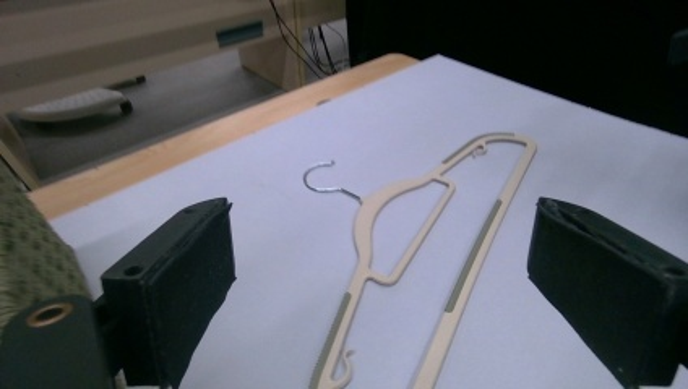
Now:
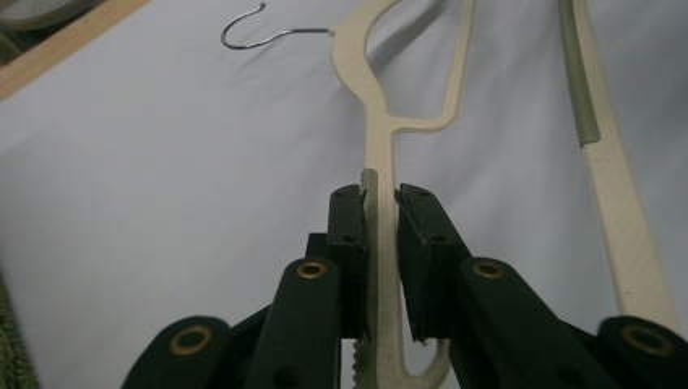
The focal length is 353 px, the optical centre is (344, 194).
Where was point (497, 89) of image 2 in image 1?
[469, 246]
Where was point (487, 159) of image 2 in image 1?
[465, 289]
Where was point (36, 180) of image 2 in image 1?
hidden
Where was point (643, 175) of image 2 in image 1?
[555, 310]
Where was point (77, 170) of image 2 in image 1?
hidden
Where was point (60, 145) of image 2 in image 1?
hidden
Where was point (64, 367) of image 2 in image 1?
out of view
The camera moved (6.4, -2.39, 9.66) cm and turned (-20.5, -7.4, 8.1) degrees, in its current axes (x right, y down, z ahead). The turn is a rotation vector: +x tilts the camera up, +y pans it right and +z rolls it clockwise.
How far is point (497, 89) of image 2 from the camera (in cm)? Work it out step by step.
Same point in image 1: (469, 246)
Lens distortion: small
Corrected for the turn = (469, 246) rotated by (20.5, 7.4, -8.1) degrees = (524, 94)
Shift in x = 524 − 497 = 27 px
Pixels from centre = 524 − 344 = 180 px
Depth = (focal length × move right − pixels from centre × move ahead) ÷ shift = (353 × 6.4 − 180 × 9.66) ÷ 27 = (2259.2 − 1738.8) ÷ 27 = 520.4 ÷ 27 = 19.3 cm
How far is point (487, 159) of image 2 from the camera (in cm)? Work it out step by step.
Same point in image 1: (465, 289)
Lens distortion: small
Corrected for the turn = (465, 289) rotated by (20.5, 7.4, -8.1) degrees = (519, 140)
Shift in x = 519 − 487 = 32 px
Pixels from centre = 519 − 344 = 175 px
Depth = (focal length × move right − pixels from centre × move ahead) ÷ shift = (353 × 6.4 − 175 × 9.66) ÷ 32 = (2259.2 − 1690.5) ÷ 32 = 568.7 ÷ 32 = 17.8 cm
